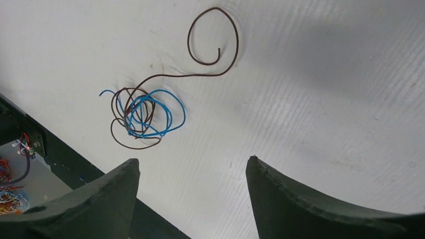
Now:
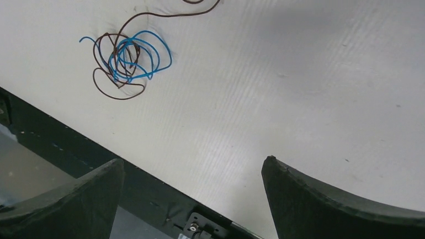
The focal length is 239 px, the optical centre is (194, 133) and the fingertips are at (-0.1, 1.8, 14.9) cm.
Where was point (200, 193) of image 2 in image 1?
out of view
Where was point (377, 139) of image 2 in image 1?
out of view
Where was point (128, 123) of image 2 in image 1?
[144, 171]
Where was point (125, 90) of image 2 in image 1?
[142, 140]
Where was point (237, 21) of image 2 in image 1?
[252, 85]
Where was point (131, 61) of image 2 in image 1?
[146, 116]
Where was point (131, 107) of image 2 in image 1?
[147, 155]
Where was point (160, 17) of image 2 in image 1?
[175, 77]
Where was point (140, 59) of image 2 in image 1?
[156, 113]
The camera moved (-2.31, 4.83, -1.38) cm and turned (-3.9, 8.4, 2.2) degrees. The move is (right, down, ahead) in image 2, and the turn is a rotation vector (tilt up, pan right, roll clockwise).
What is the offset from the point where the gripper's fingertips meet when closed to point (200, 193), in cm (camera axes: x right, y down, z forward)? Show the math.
Match in image 1: out of view, so can't triangulate
Estimated depth ≈ 36.8 cm
Right of the camera = (x − centre x) × depth / focal length = (200 − 194) × 36.8 / 239 = 0.9 cm
Down from the camera = (y − centre y) × depth / focal length = (193 − 133) × 36.8 / 239 = 9.2 cm
From the fingertips = (right, down, depth) − fingertips = (0.9, 9.2, 36.8) − (-0.1, 1.8, 14.9) = (1.0, 7.4, 21.9) cm
Between the fingers? no
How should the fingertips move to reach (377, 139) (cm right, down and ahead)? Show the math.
Match in image 1: out of view, so can't triangulate
Estimated depth ≈ 23.2 cm
Right of the camera = (x − centre x) × depth / focal length = (377 − 194) × 23.2 / 239 = 17.8 cm
Down from the camera = (y − centre y) × depth / focal length = (139 − 133) × 23.2 / 239 = 0.6 cm
From the fingertips = (right, down, depth) − fingertips = (17.8, 0.6, 23.2) − (-0.1, 1.8, 14.9) = (17.9, -1.2, 8.3) cm
Between the fingers? no
